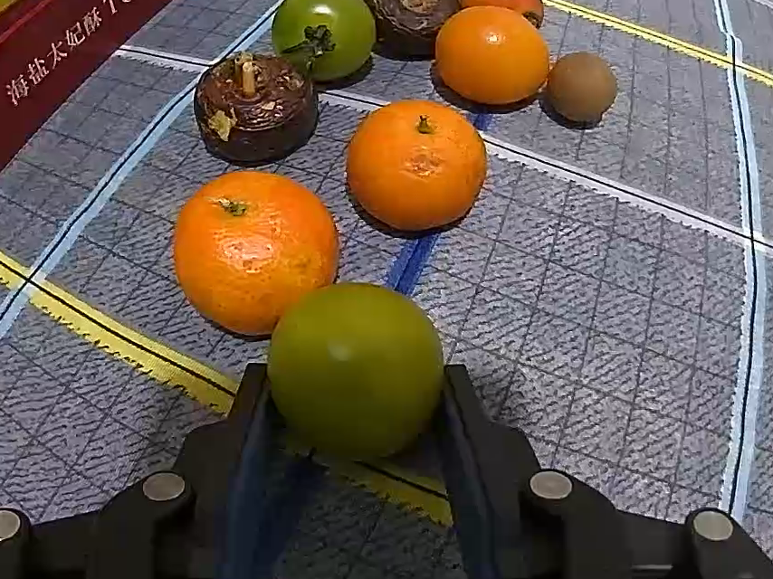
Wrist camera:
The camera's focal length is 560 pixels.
Q: Sweeping across the picture rightward, which of the mandarin @ 255,241 or the kiwi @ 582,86 gets touched first?
A: the mandarin
Q: If I want a cropped picture showing the mandarin @ 255,241 without the kiwi, should I cut from the left or right side?
A: right
Q: If a depth cutoff kept only the closer of the green tomato @ 356,355 and the kiwi, would the green tomato @ 356,355 be kept?
A: yes
Q: Sliding a ruler held flat across the picture from its top edge downward, which of the green tomato @ 356,355 or the kiwi does the ruler reach first?
A: the kiwi
